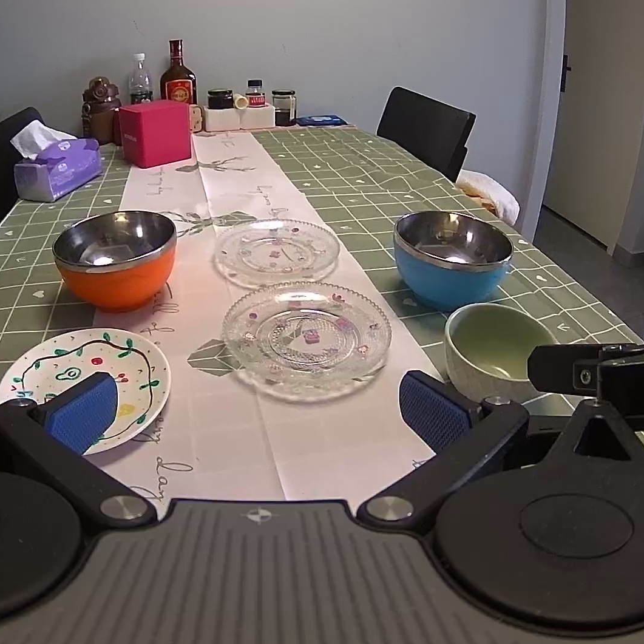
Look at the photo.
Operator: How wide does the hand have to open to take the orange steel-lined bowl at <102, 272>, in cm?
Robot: 11.3 cm
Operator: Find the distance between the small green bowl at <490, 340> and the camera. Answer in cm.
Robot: 35.0 cm
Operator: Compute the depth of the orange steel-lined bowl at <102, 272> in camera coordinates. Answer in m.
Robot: 0.392 m
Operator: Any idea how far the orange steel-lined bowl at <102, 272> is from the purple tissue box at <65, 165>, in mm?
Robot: 455 mm
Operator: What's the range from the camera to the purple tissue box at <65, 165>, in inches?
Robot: 29.6 in
